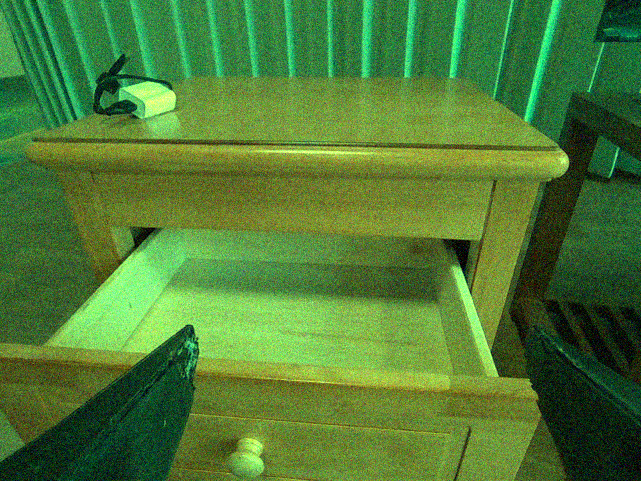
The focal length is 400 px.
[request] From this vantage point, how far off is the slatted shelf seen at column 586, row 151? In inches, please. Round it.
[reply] 26
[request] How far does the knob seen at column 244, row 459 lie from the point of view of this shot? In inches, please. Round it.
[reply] 10
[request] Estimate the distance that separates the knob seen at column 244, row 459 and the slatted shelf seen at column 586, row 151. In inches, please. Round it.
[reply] 27
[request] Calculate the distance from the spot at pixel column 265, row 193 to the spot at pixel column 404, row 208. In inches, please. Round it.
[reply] 5
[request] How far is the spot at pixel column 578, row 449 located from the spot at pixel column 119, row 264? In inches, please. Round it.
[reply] 18
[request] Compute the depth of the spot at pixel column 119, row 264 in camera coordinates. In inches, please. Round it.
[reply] 17
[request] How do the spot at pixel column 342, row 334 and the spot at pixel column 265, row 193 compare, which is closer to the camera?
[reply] spot at pixel column 265, row 193
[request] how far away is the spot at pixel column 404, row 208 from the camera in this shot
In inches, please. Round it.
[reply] 14
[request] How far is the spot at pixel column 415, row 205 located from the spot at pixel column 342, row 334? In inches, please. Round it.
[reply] 6
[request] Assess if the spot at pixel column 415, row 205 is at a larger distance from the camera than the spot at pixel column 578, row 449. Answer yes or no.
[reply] yes
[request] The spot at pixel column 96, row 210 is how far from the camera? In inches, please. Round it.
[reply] 16
